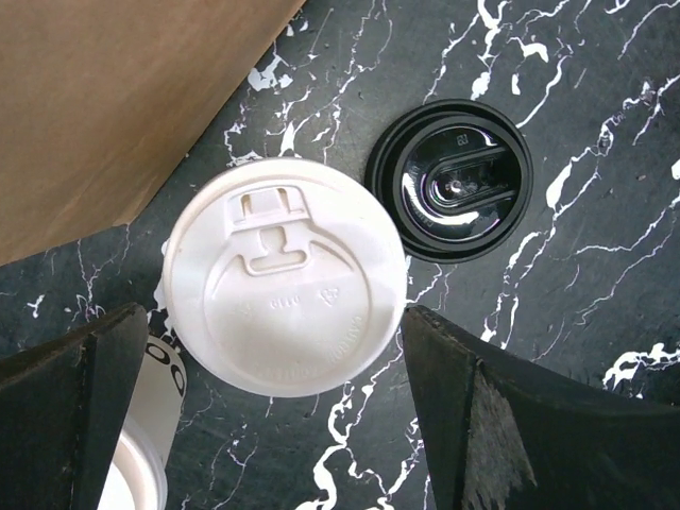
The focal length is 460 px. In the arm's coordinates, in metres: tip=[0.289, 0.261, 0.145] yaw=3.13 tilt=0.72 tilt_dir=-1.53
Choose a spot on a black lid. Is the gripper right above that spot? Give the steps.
Black lid: at (448, 167)
Spot straight below the gripper: (273, 304)
Offset right in the picture ≈ 0.085 m
Offset up in the picture ≈ 0.051 m
Picture right, in the arm's axes = (cos(yaw), sin(yaw)) = (cos(3.13), sin(3.13)) = (-1.000, 0.012)
Picture up, in the arm's axes = (-sin(yaw), cos(yaw)) = (-0.012, -1.000)
Move = offset right · picture right + offset up · picture up = 0.085 · (-1.000, 0.012) + 0.051 · (-0.012, -1.000) = (-0.086, -0.050) m
Goal = tip + move = (0.289, 0.261) + (-0.086, -0.050) = (0.203, 0.211) m
Distance to move = √((-0.086)² + (-0.050)²) = 0.099 m
Lined up (within 0.02 m)? 0.099 ≥ 0.02, so no
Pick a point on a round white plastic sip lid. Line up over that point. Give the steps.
Round white plastic sip lid: at (286, 268)
Spot straight below the gripper: (273, 304)
Offset right in the picture ≈ 0.005 m
Offset up in the picture ≈ 0.013 m
Picture right, in the arm's axes = (cos(yaw), sin(yaw)) = (cos(3.13), sin(3.13)) = (-1.000, 0.012)
Picture up, in the arm's axes = (-sin(yaw), cos(yaw)) = (-0.012, -1.000)
Move = offset right · picture right + offset up · picture up = 0.005 · (-1.000, 0.012) + 0.013 · (-0.012, -1.000) = (-0.005, -0.013) m
Goal = tip + move = (0.289, 0.261) + (-0.005, -0.013) = (0.284, 0.248) m
Distance to move = √((-0.005)² + (-0.013)²) = 0.014 m
Lined up to begin with (within 0.02 m)? 0.014 < 0.02, so yes
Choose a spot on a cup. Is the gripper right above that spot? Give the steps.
Cup: at (136, 489)
Spot straight below the gripper: (273, 304)
Offset right in the picture ≈ -0.055 m
Offset up in the picture ≈ -0.076 m
Picture right, in the arm's axes = (cos(yaw), sin(yaw)) = (cos(3.13), sin(3.13)) = (-1.000, 0.012)
Picture up, in the arm's axes = (-sin(yaw), cos(yaw)) = (-0.012, -1.000)
Move = offset right · picture right + offset up · picture up = -0.055 · (-1.000, 0.012) + (-0.076) · (-0.012, -1.000) = (0.056, 0.075) m
Goal = tip + move = (0.289, 0.261) + (0.056, 0.075) = (0.345, 0.336) m
Distance to move = √(0.056² + 0.075²) = 0.094 m
Lined up (within 0.02 m)? 0.094 ≥ 0.02, so no
